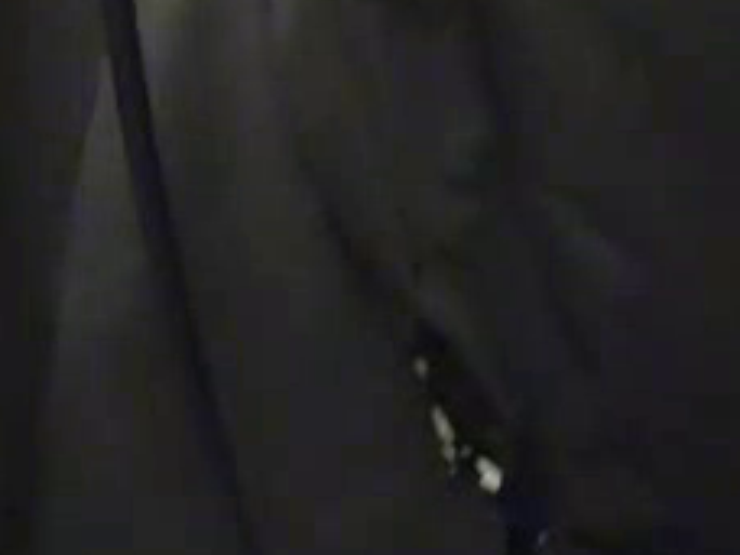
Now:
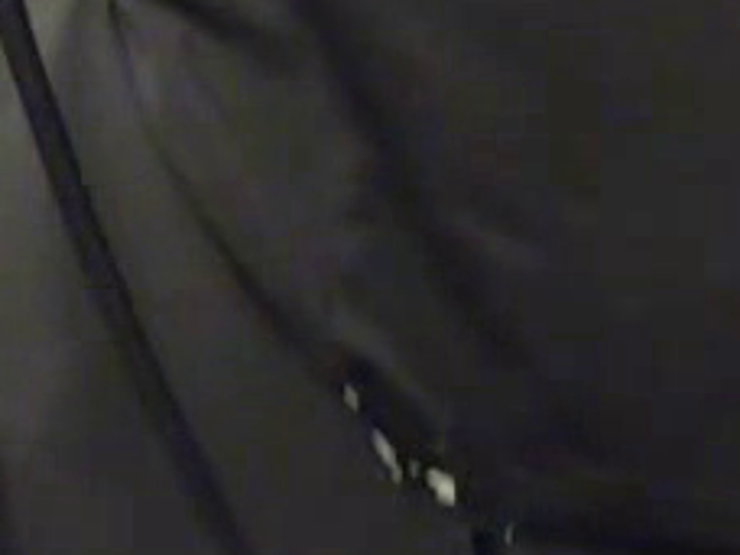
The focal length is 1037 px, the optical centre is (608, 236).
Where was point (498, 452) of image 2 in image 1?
[554, 455]
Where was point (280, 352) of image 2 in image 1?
[358, 307]
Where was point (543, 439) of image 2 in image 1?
[599, 452]
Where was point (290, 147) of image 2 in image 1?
[412, 108]
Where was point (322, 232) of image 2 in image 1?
[427, 198]
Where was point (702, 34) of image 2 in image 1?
out of view
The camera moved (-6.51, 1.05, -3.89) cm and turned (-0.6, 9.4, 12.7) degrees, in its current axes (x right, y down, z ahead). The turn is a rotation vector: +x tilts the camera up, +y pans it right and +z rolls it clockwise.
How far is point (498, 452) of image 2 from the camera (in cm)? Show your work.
Same point in image 1: (554, 455)
Lens distortion: too large to triangulate
Depth by eye ≈ 112.9 cm
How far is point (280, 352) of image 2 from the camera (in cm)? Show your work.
Same point in image 1: (358, 307)
Lens distortion: too large to triangulate
Depth by eye ≈ 108.4 cm
